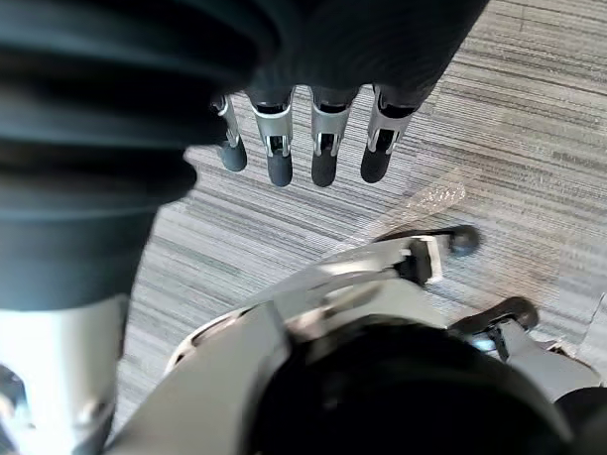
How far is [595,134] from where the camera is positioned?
19.66 inches

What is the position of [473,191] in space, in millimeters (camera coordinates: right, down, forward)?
(302, -63, 542)

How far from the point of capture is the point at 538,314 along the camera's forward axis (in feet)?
1.728

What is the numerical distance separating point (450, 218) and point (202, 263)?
1.720 ft

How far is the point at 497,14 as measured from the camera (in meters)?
0.524

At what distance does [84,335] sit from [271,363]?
2.45 inches

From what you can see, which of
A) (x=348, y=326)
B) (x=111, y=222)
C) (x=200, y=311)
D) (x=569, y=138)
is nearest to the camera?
(x=111, y=222)

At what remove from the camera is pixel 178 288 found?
70.3cm

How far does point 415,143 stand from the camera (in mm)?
557

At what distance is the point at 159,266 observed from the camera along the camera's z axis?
2.338ft

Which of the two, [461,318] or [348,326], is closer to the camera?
[348,326]

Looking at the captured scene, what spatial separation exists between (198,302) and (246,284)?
0.134 metres

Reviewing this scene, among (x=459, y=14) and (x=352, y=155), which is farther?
(x=352, y=155)

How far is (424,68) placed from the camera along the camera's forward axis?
0.244 ft

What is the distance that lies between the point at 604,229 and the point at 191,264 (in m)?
0.788

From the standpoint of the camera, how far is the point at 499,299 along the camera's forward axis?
0.550 metres

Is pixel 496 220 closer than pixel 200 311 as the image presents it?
Yes

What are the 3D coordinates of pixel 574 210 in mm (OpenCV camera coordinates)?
(457, -28, 512)

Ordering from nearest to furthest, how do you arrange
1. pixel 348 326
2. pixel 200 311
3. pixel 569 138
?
pixel 348 326, pixel 569 138, pixel 200 311

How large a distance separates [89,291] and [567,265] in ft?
2.223

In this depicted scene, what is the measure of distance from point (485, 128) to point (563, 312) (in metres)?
0.347

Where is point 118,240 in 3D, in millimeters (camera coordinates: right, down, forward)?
(-39, 3, 63)

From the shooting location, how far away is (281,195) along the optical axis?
618mm
